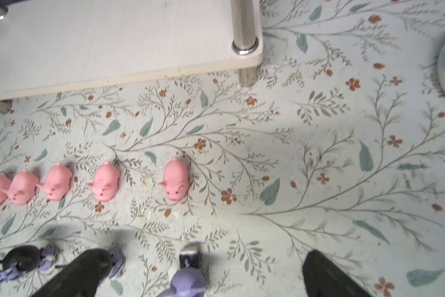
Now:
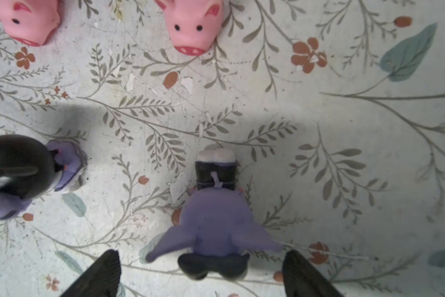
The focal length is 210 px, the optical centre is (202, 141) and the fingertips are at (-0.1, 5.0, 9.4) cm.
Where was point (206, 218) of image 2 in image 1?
[180, 281]
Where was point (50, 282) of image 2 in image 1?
out of view
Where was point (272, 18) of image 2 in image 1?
[211, 181]
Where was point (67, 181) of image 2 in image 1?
[115, 272]
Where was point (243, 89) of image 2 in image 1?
[201, 214]
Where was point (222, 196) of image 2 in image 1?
[187, 270]
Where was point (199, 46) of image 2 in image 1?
[178, 198]
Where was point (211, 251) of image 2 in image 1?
out of view
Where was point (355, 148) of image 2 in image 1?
[256, 240]
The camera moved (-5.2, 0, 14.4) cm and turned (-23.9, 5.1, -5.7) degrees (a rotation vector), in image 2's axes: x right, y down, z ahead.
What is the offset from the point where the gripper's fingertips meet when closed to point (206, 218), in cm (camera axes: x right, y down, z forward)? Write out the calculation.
In image 1: (180, 281)
Lens distortion: small
With the camera's turn undone = (180, 281) rotated by (23.9, -5.1, 5.7) degrees = (158, 175)
Shift in x = 158 - 206 = -48 px
Pixels from centre = 158 - 202 = -44 px
Depth = (focal length × move right - pixels from centre × move ahead) / shift = (210 × (-5.2) - (-44) × 14.4) / (-48) = (-1092 - (-633.6)) / (-48) = -458.4 / (-48) = 9.5 cm
Right of the camera ≈ 0.2 cm
Down from the camera ≈ 3.3 cm
From the fingertips = (right, down, depth) - fingertips = (0.2, 3.3, 9.5) - (-0.1, 5.0, 9.4) = (0.3, -1.7, 0.1) cm
Between the fingers? maybe
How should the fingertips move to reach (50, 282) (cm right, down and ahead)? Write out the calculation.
In image 1: out of view, so can't triangulate
Depth by eye ≈ 14.2 cm
Right of the camera ≈ -10.2 cm
Down from the camera ≈ 9.0 cm
From the fingertips = (right, down, depth) - fingertips = (-10.2, 9.0, 14.2) - (-0.1, 5.0, 9.4) = (-10.1, 4.0, 4.8) cm
Between the fingers? no
